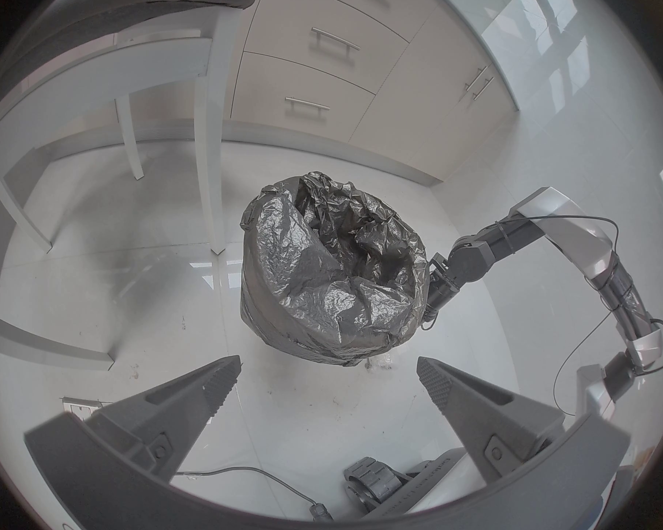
| farther from camera (point <345, 417> vs point <193, 350>) | point <345, 417> |
| depth to point <192, 276> | 342 mm |
| point <274, 382> observed depth | 320 mm |
| measured depth of point <458, 215> | 1056 mm |
